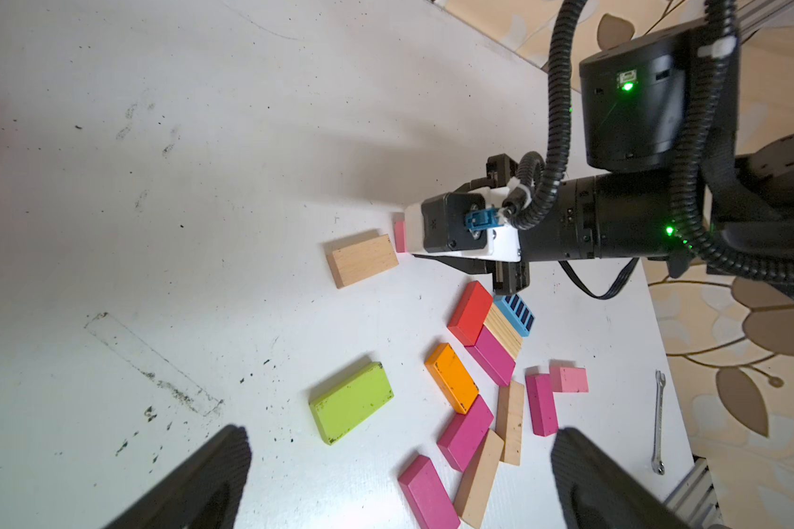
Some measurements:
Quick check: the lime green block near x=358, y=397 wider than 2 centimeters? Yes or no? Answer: Yes.
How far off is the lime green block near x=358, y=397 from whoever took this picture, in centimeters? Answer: 23.9 centimeters.
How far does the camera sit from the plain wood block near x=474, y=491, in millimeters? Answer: 283 millimeters.
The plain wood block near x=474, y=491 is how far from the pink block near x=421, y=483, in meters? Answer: 0.062 meters.
